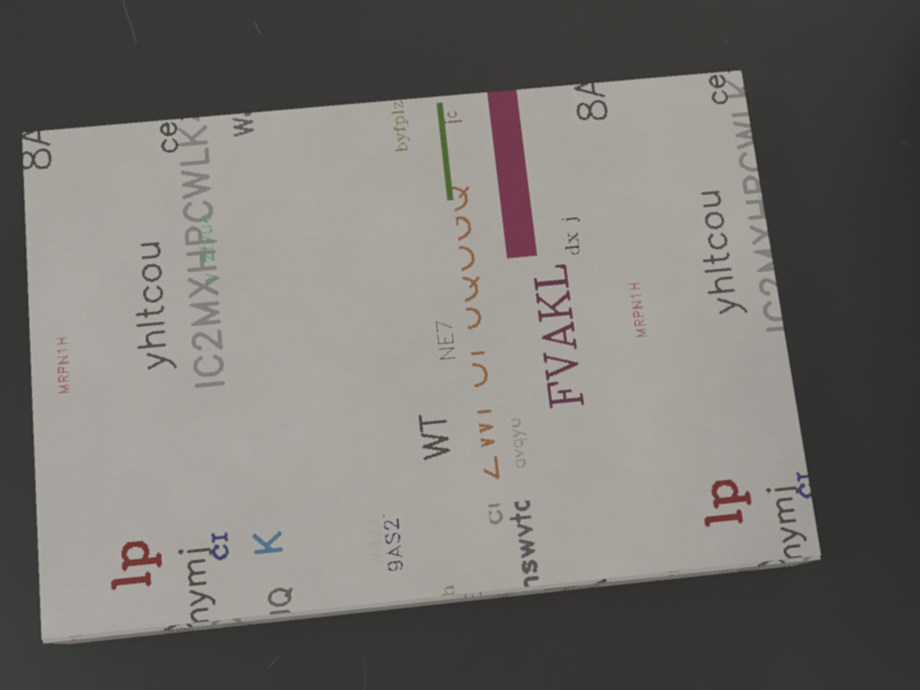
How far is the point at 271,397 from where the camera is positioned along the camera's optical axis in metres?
0.376

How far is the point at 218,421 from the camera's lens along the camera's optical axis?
0.374 m

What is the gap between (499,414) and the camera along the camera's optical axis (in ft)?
1.237

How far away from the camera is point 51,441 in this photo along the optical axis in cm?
37.1

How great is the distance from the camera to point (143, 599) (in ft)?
1.189

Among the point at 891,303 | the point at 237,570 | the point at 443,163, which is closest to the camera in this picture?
the point at 237,570

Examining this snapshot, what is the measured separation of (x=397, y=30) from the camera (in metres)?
0.433

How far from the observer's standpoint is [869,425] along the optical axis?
0.410m

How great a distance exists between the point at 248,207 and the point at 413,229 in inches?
1.88

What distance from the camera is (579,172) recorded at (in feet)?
1.292

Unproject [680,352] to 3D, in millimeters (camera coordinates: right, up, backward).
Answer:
(62, -2, -383)

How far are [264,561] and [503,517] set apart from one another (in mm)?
66

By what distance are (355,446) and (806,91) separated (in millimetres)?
187

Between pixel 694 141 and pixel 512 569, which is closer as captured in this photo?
pixel 512 569

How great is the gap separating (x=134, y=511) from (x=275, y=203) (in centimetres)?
9.5

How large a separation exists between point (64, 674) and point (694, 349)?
20.2cm

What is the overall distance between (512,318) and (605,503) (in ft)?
0.190

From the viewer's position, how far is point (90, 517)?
36.7cm

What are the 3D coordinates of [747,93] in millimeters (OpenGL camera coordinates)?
(92, 80, -433)

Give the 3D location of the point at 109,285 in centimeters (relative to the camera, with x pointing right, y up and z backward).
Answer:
(-9.9, 1.7, -38.1)

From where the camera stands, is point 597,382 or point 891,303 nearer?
point 597,382

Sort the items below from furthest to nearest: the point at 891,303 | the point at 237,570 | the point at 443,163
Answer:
the point at 891,303 > the point at 443,163 > the point at 237,570
